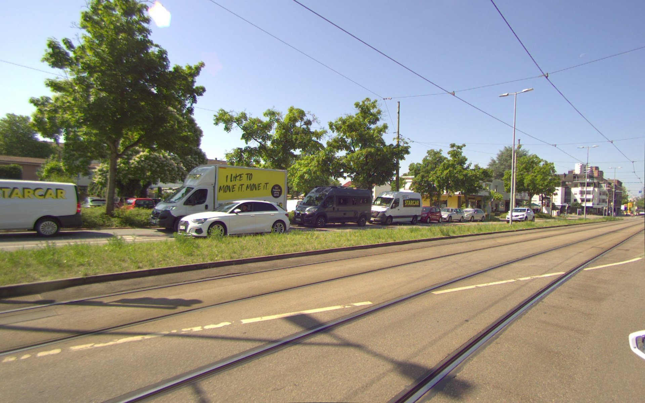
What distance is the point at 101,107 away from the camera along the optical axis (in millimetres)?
13552

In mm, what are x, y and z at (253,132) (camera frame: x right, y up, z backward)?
(-4636, 4473, -21389)

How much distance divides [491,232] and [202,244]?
15.2 metres

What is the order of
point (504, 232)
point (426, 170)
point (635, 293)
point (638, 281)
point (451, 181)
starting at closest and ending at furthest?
point (635, 293), point (638, 281), point (504, 232), point (451, 181), point (426, 170)

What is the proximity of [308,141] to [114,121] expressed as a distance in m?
10.3

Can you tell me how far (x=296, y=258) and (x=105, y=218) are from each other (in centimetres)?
1155

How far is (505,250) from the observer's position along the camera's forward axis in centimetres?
1091

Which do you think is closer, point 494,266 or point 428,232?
point 494,266

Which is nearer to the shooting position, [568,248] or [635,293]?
[635,293]

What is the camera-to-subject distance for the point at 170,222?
47.5 feet

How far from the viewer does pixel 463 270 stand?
7.51 meters

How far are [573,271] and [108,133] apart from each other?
1765 centimetres

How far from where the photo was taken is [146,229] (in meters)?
14.4

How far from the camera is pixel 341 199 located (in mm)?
22160

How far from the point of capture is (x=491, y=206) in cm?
7217

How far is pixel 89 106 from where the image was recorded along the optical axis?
13466mm

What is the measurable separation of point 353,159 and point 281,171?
9.96m

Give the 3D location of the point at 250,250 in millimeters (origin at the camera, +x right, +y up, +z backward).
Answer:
(-1854, -1109, -8255)

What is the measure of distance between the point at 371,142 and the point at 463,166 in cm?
1909

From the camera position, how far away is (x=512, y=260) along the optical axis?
29.5 feet

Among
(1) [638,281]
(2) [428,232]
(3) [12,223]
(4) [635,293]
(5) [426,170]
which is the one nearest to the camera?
(4) [635,293]

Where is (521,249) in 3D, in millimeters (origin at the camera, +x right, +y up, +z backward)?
(6694, -1491, -11281)

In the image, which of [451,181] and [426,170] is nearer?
[451,181]
